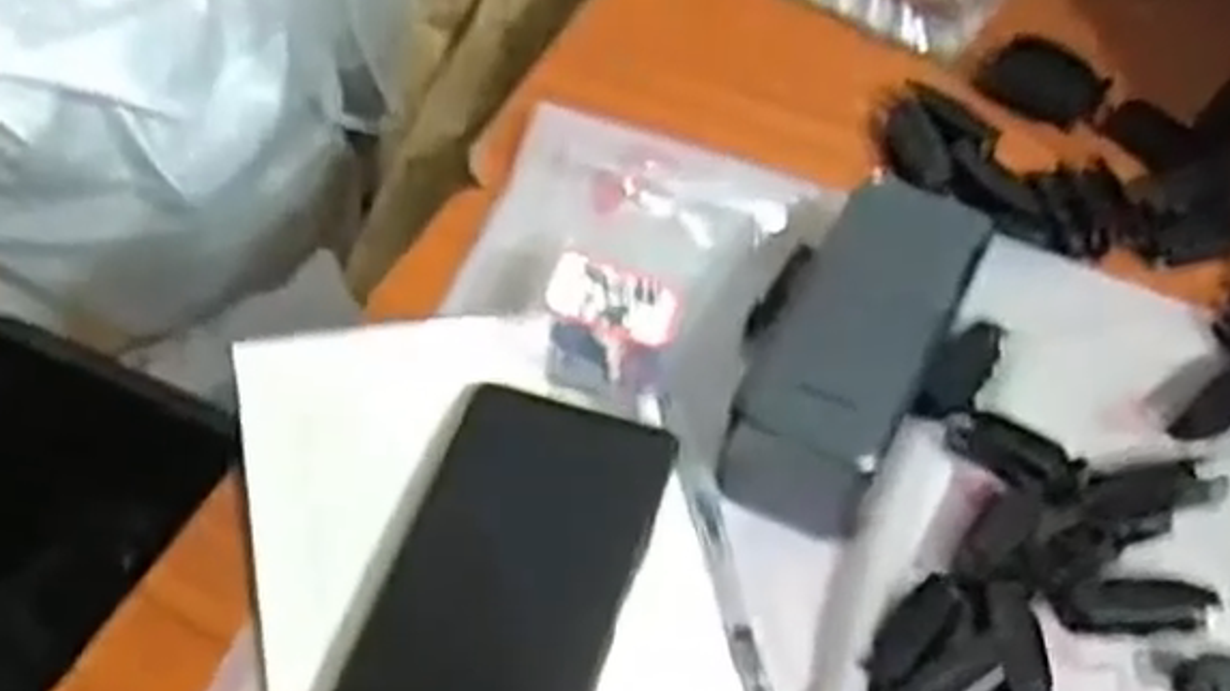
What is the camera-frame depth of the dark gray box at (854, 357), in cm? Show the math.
Edge pixels: (923, 190), (765, 515)
Physical span across the view: about 13.0 cm
Span in the image = sqrt((923 - 765)^2 + (515 - 190)^2) = 361 px
Focal length: about 1410 px
Distance from the camera = focal length * physical span / span in the image = 1410 * 13.0 / 361 = 50.8 cm
